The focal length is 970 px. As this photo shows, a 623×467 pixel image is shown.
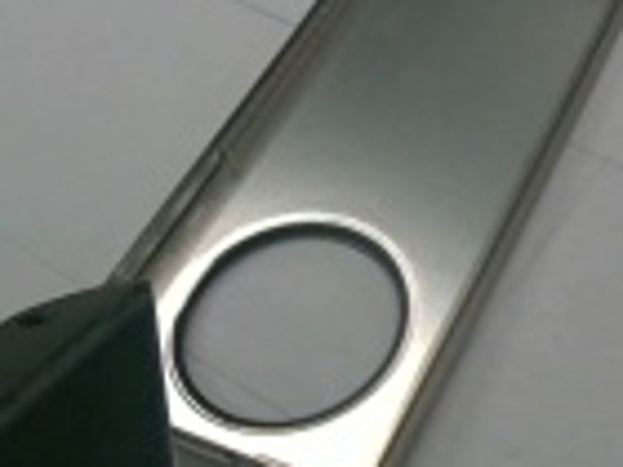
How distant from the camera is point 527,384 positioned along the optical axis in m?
0.205

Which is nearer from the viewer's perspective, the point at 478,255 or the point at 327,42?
the point at 478,255

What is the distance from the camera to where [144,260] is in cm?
25.2

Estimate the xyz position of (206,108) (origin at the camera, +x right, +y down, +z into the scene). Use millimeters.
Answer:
(-26, -34, 278)

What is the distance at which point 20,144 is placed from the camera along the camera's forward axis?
0.290m

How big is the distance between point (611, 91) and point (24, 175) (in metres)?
0.157

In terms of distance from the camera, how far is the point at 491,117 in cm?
24.8

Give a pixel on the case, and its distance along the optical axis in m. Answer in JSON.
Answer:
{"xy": [376, 189], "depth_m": 0.246}

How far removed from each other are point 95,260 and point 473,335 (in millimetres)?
99

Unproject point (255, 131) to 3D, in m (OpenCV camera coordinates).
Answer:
(-0.013, -0.027, 0.268)

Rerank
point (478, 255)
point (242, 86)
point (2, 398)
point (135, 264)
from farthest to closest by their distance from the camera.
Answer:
point (242, 86)
point (135, 264)
point (478, 255)
point (2, 398)

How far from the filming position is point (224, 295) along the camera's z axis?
0.242 meters

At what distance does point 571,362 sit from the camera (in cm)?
20.4

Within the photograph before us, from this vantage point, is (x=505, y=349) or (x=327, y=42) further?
(x=327, y=42)

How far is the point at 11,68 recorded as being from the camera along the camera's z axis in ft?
1.010

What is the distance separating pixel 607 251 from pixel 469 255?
0.033 m

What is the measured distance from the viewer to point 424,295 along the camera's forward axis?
0.225 meters
